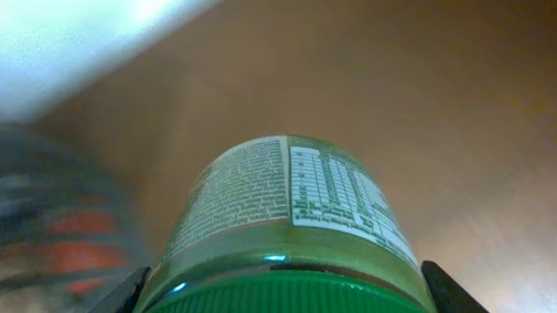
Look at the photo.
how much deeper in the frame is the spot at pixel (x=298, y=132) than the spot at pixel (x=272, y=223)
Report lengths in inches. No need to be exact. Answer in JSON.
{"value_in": 14}
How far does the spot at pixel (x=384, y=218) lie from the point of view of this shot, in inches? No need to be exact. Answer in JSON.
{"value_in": 3}
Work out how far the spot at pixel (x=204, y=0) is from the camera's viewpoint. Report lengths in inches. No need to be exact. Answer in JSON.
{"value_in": 19}
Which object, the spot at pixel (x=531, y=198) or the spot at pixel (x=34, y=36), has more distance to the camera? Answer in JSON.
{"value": "spot at pixel (x=34, y=36)"}
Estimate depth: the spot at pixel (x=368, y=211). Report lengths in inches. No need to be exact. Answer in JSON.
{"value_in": 3}
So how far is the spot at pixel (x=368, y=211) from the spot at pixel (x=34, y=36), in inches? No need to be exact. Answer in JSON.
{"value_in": 19}
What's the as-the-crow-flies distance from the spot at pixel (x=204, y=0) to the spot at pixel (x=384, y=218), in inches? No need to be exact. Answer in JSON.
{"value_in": 19}
